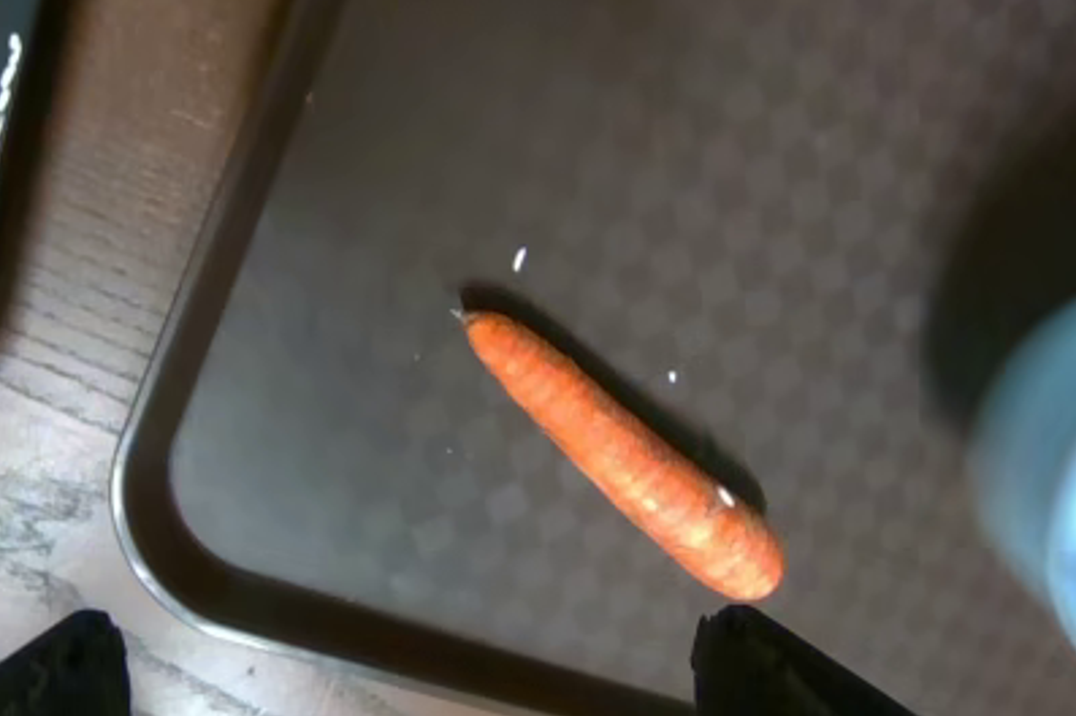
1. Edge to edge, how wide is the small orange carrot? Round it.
2 centimetres
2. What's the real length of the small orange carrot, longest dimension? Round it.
12 centimetres
